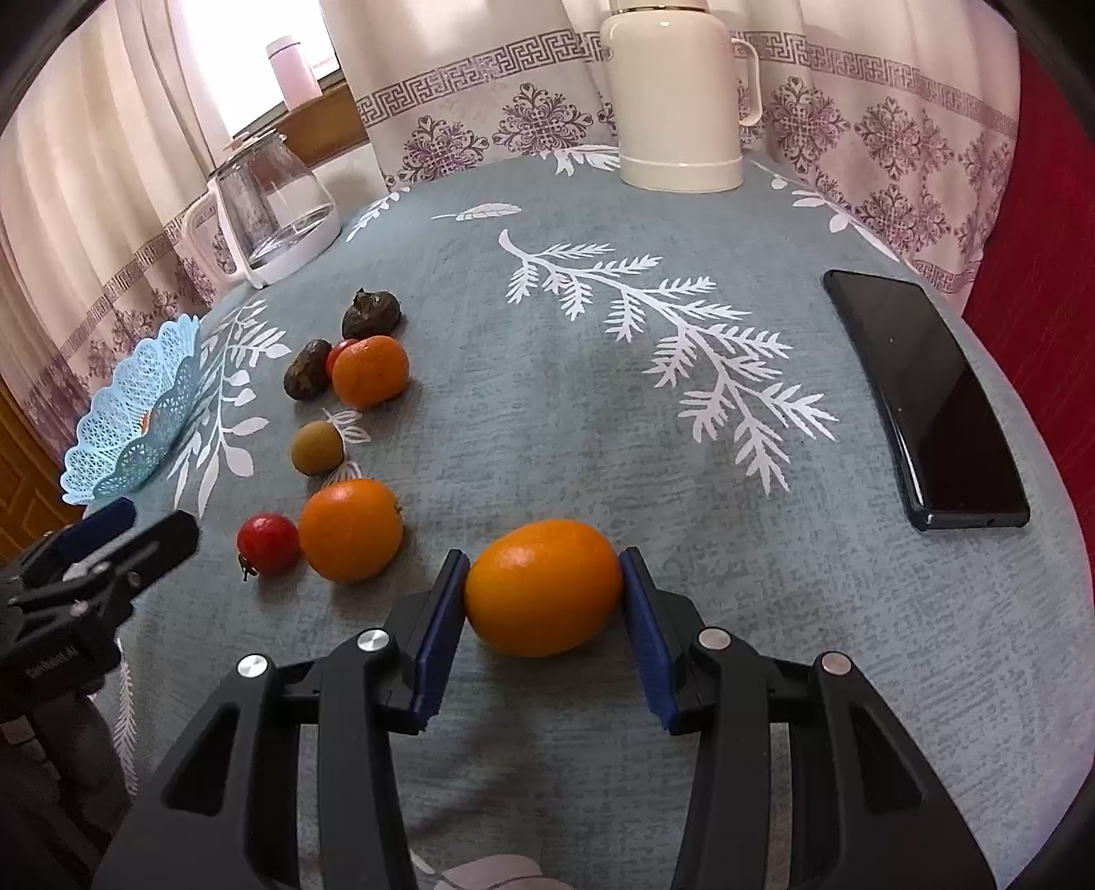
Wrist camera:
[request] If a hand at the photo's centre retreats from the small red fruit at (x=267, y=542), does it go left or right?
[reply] right
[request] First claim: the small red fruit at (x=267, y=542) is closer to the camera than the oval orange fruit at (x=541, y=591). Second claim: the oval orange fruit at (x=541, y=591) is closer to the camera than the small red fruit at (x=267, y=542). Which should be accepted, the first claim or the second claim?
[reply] the second claim
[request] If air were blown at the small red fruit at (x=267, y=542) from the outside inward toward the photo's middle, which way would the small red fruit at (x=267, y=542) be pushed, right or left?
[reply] right
